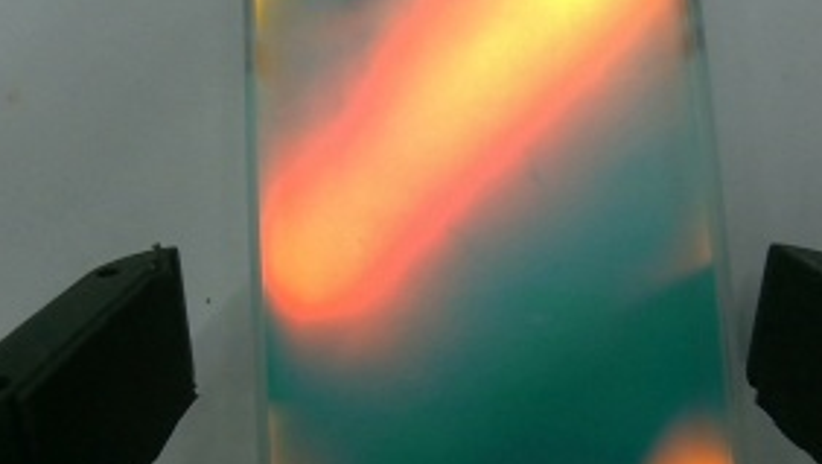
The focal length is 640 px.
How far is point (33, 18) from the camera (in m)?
0.13
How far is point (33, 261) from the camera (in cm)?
12.1
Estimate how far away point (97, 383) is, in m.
0.07
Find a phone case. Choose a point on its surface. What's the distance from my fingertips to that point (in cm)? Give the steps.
Where the fingertips would meet: at (473, 270), depth ≈ 11.4 cm
Phone case: at (491, 264), depth ≈ 11.3 cm
Ahead = object depth - fingertip depth = 11.3 - 11.4 = -0.1 cm
Right of the fingertips ≈ 0.3 cm
Down from the fingertips ≈ -0.1 cm
Straight-line distance = √(ahead² + right² + down²) = √((-0.1)² + 0.3² + (-0.1)²) = 0.3 cm
